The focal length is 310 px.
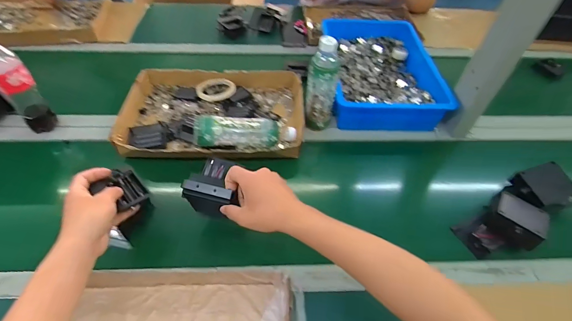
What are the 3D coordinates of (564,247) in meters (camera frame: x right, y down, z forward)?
(0.696, 0.219, 0.766)

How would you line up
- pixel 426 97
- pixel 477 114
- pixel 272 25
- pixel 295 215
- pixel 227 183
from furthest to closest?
pixel 272 25
pixel 426 97
pixel 477 114
pixel 227 183
pixel 295 215

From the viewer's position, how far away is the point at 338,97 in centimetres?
70.3

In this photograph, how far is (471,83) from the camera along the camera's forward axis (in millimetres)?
668

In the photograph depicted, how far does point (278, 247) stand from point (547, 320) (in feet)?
2.131

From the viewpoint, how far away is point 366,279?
383 mm

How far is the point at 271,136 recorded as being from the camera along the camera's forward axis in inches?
26.25

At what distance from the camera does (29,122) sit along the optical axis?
0.679 meters

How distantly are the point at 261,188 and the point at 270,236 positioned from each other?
0.668 ft

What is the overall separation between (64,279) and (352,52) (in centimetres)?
89.1

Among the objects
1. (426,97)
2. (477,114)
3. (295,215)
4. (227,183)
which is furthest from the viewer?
(426,97)

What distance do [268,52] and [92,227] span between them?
0.797 m

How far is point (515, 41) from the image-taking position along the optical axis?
57.4 centimetres

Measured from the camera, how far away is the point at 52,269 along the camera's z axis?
365 millimetres

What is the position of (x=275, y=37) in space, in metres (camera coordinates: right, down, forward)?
(-0.037, -0.431, 1.076)

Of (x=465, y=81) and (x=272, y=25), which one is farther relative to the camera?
(x=272, y=25)

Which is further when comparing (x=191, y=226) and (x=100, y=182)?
(x=191, y=226)

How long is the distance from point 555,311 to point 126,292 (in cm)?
88.0

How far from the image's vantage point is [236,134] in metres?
0.646

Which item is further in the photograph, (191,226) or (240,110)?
(240,110)

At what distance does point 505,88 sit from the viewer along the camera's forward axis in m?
1.173

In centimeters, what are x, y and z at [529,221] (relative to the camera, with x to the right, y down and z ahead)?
(43.9, 10.9, 55.3)

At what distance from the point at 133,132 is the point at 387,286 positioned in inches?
24.14
